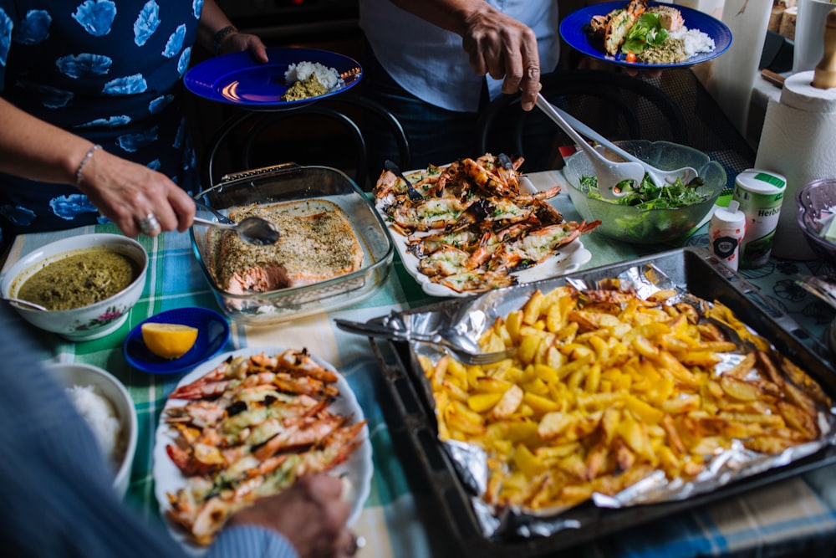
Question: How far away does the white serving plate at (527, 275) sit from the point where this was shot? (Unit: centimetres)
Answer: 101.4 cm

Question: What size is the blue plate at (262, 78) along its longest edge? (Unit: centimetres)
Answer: 25.5 cm

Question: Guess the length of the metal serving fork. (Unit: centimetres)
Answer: 17.7 cm

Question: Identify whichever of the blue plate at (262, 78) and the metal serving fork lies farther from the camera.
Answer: the blue plate

